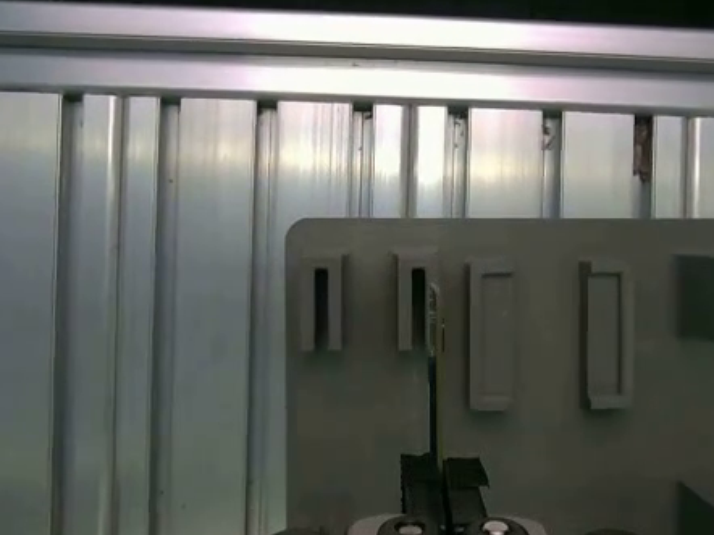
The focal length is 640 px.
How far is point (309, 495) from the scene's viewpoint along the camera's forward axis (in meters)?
0.264

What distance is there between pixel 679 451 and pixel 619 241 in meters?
0.090

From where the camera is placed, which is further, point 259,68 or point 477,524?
point 259,68

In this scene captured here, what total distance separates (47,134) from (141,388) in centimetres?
11.2

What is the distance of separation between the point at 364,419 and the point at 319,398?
0.020 m

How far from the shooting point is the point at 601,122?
0.859 feet

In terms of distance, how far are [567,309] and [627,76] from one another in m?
0.102

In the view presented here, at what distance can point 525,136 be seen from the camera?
26.3 cm

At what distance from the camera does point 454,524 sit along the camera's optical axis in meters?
0.122

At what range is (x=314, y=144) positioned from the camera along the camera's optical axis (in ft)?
0.873

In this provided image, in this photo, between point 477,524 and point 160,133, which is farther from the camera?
point 160,133

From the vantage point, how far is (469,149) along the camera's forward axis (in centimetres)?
26.4

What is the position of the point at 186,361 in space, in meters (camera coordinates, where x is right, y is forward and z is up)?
(-0.070, 0.271, -0.038)

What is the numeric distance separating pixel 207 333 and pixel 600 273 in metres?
0.161

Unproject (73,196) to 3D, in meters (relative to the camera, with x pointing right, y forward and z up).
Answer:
(-0.118, 0.272, 0.030)

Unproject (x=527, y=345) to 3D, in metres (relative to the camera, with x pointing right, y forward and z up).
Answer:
(0.069, 0.258, -0.031)

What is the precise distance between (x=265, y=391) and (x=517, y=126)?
0.501 ft

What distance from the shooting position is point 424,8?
1.081 meters

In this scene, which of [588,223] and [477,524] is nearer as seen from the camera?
[477,524]

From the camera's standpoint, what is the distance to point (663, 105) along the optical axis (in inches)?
10.27

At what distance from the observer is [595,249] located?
256 millimetres
